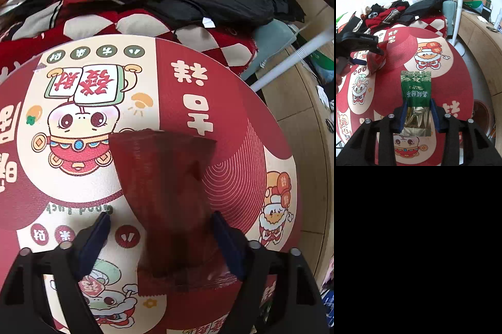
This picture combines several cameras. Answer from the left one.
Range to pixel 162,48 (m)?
Roughly 0.16 m from the viewpoint.

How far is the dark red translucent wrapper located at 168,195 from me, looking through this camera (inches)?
Estimated at 4 in.

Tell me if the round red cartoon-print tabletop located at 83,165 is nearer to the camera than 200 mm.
Yes.

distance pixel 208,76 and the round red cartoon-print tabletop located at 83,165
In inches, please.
approx 7 in

